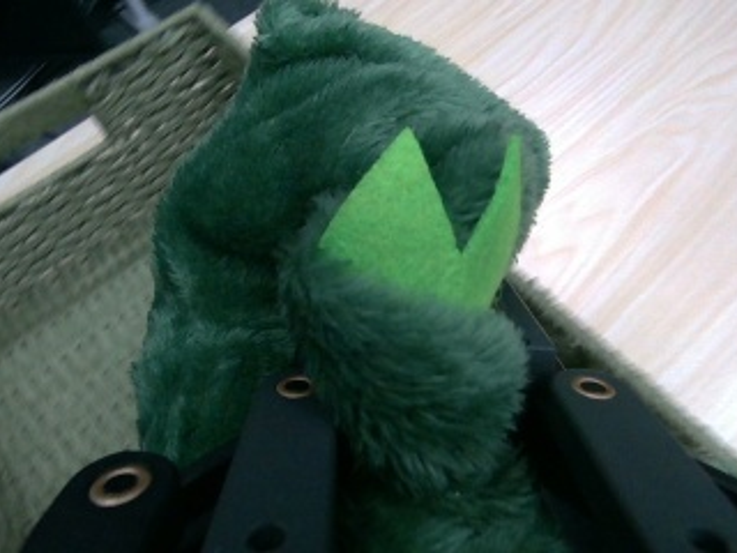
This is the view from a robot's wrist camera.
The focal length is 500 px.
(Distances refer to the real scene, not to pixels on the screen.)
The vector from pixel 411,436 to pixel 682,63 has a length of 437 mm.
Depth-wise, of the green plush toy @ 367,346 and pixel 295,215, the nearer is the green plush toy @ 367,346.
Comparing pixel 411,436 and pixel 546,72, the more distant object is pixel 546,72.
